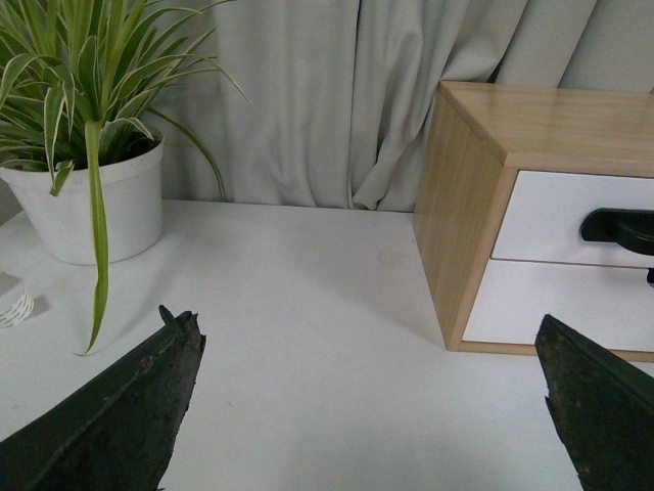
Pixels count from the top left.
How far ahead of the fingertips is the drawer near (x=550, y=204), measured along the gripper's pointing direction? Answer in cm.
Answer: Still 20.6 centimetres.
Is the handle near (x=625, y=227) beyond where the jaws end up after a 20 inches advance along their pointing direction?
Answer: No
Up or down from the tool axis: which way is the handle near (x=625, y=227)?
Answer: In the gripper's frame, pointing straight at the handle near (x=625, y=227) requires the gripper to move down.
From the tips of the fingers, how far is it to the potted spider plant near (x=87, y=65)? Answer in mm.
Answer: I estimate 390 millimetres.
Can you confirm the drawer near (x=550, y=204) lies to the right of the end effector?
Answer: Yes
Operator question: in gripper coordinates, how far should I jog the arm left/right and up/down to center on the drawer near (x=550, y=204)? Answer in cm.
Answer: Move the gripper 16.0 centimetres to the right and 5.6 centimetres down.
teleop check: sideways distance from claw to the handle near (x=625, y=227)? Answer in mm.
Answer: 212 millimetres to the right, roughly.
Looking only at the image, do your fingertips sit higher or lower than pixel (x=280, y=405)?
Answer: The fingertips are higher in the image.
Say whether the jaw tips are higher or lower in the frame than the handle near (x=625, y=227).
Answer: The jaw tips are lower in the frame.
